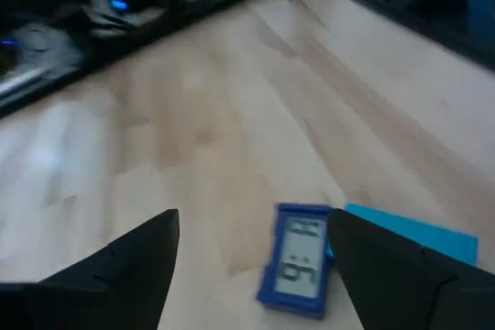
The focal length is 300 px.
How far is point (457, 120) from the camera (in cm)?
20.5
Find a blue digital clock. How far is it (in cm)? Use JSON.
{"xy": [291, 292], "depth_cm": 15.8}
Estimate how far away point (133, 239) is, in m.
0.078
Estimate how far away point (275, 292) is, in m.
0.161
